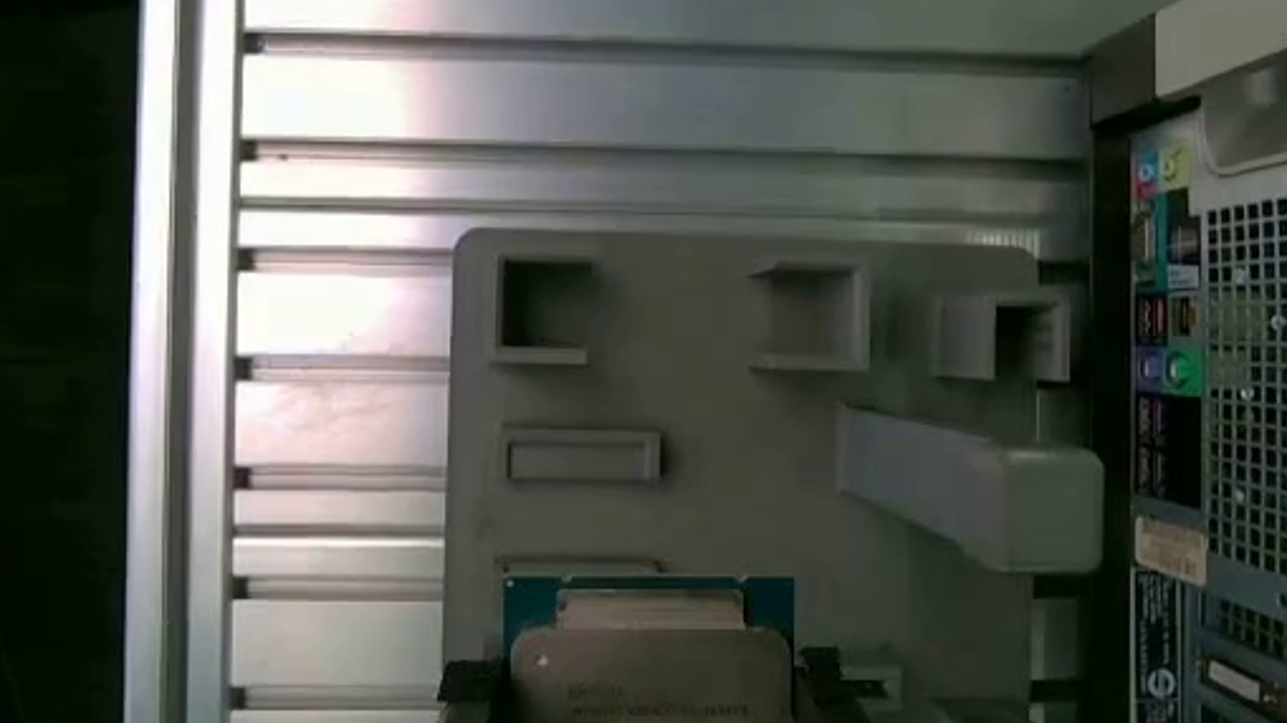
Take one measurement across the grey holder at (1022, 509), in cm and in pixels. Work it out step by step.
Actual span ~ 2.8 cm
Opposite edges: (958, 546), (977, 436)
Span in the image = sqrt((977 - 958)**2 + (546 - 436)**2) = 112 px
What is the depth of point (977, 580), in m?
0.371
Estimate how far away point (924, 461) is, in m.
0.290
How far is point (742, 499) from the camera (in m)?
0.367
